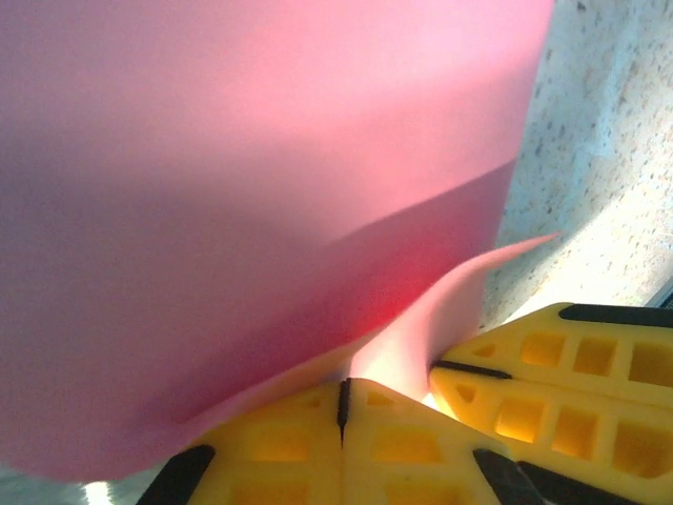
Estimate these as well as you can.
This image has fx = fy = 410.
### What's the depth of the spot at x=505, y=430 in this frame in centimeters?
9.9 cm

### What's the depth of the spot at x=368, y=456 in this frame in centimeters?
6.1 cm

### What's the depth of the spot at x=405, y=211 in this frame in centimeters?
8.0 cm

